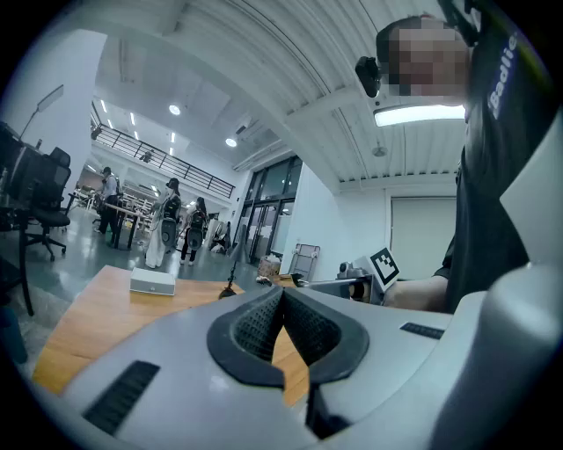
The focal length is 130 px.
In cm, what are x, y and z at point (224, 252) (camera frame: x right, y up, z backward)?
(-231.6, -117.0, -507.1)

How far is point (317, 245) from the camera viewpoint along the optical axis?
2922 mm

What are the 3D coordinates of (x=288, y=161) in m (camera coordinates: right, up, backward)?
(0.275, 2.449, -4.878)

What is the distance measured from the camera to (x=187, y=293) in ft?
2.149

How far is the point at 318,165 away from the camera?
2.210m

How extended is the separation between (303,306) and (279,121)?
195.7cm

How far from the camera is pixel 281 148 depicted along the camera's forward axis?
4415 millimetres

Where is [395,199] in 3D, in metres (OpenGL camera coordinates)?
(2.304, 0.507, -2.191)

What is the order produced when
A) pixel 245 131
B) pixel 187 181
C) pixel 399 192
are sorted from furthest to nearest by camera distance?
pixel 187 181
pixel 245 131
pixel 399 192

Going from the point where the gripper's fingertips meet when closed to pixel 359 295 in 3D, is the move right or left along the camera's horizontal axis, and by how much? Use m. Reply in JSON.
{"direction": "right", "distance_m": 0.121}

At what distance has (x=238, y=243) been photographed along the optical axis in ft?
2.804

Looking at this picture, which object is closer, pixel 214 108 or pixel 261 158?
pixel 214 108

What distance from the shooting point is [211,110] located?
3187 millimetres

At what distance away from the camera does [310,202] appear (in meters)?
3.370

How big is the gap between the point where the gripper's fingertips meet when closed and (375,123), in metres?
1.826

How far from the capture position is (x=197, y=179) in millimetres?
4919

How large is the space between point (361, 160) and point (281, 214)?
2.904 metres

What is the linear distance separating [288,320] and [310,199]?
3.479 meters

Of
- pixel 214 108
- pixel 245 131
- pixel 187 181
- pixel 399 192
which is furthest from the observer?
pixel 187 181

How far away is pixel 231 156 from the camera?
18.245ft

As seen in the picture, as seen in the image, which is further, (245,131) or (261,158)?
(261,158)

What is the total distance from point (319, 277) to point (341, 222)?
1263 mm

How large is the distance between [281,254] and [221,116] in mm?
4934

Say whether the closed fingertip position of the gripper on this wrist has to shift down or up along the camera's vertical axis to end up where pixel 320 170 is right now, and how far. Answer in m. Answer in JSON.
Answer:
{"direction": "up", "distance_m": 1.046}

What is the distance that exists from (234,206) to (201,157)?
2.644m

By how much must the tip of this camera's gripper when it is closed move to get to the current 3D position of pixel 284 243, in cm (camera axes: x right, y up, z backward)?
(7.2, -52.6, -386.6)
